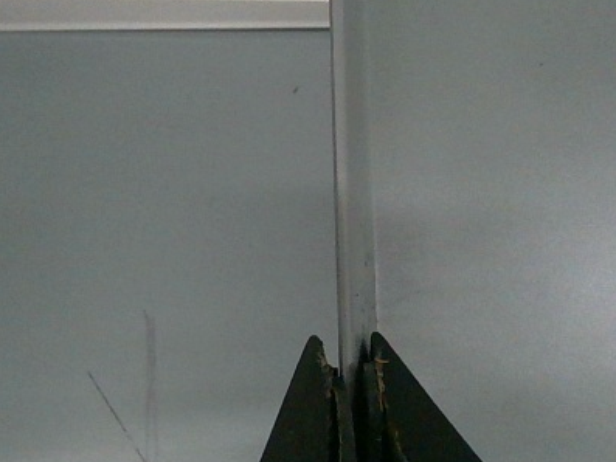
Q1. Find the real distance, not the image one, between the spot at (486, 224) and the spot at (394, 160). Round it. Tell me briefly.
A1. Roughly 2 centimetres in a straight line.

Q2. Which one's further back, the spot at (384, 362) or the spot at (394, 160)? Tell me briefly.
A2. I'd go with the spot at (394, 160).

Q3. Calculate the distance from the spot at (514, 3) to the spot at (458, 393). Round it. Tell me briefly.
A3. Best guess: 8 centimetres.

